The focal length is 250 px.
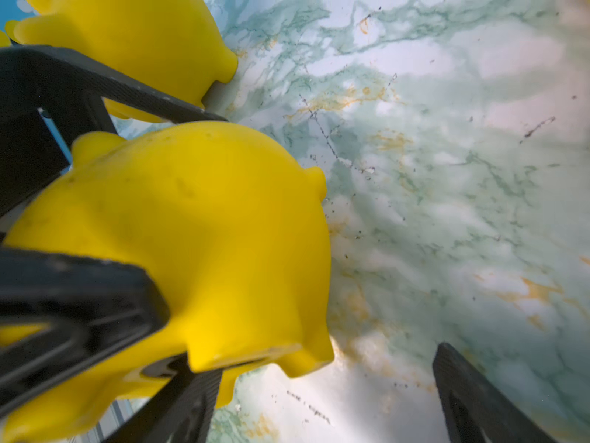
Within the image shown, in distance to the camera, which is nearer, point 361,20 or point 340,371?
point 340,371

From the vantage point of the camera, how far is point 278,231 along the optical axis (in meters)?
0.076

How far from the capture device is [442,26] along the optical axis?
0.127 meters

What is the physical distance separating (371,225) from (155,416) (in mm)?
108

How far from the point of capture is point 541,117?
9.4cm

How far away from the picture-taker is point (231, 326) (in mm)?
63

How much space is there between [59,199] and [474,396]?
122 millimetres

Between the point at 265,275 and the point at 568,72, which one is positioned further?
the point at 568,72

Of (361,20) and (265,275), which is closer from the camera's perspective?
(265,275)

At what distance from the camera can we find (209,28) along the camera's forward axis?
19.9cm

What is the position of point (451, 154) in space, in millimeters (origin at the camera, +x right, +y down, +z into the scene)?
(76, -30, 112)

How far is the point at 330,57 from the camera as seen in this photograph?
0.167 meters

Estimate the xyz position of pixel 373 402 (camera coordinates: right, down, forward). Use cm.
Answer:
(3.7, 7.8, 11.2)

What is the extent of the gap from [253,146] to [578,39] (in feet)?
0.471

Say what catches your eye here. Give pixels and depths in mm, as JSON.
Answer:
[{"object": "belly plug", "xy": [159, 368], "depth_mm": 80}]

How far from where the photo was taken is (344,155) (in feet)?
0.477

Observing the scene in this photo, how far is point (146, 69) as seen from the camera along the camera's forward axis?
0.189m
